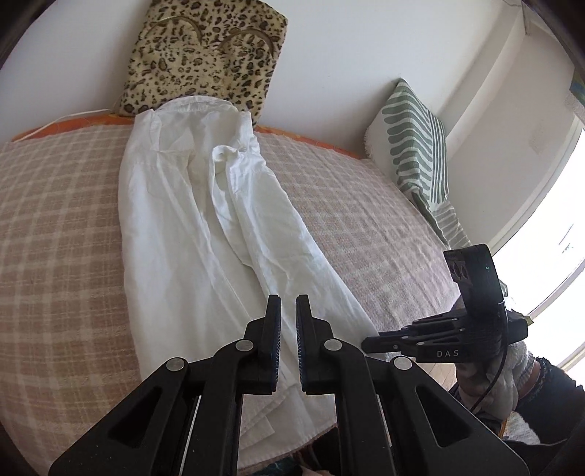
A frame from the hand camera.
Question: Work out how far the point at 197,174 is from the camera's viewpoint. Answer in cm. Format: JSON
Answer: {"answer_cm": 27.4}

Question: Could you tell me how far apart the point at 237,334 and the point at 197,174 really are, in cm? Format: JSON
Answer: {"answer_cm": 20.9}

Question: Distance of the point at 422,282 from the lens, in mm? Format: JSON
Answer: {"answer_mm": 377}

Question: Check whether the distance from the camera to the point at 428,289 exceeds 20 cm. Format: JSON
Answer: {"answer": true}

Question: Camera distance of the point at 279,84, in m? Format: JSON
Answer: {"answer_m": 0.529}

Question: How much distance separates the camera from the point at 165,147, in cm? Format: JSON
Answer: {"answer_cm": 31.0}

